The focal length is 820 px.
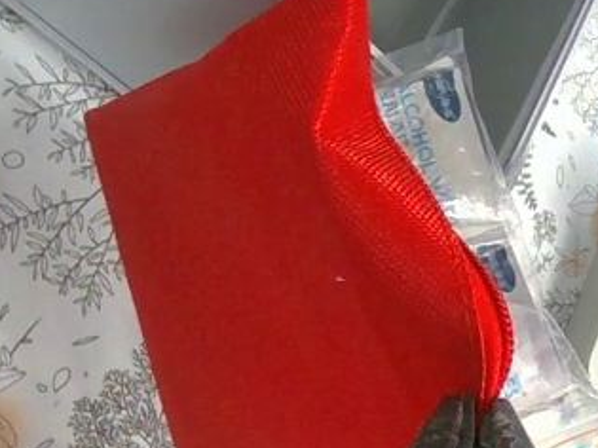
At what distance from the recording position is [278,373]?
171 mm

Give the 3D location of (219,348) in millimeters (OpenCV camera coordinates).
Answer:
(-16, 27, 182)

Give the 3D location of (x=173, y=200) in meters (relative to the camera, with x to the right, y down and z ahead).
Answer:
(-0.026, -0.005, 0.189)

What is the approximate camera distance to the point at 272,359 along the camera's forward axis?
6.76 inches

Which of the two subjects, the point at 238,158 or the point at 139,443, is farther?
the point at 139,443

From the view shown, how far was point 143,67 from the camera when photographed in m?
0.299

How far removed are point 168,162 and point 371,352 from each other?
0.215 ft

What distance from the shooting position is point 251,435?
0.178m

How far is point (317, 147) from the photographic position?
0.161 metres

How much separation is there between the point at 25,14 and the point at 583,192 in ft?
0.915

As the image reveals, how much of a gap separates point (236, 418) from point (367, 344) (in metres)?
0.041

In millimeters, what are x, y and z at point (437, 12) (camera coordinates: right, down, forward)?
(68, -102, 402)

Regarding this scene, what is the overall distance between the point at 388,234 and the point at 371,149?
18 mm

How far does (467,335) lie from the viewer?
141mm

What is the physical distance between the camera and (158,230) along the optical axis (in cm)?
19.3

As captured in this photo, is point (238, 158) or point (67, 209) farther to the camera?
point (67, 209)

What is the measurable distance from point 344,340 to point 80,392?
164 mm

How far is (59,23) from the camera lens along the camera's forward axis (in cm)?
30.2

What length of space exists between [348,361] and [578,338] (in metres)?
0.281

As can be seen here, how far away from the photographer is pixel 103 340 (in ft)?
0.995
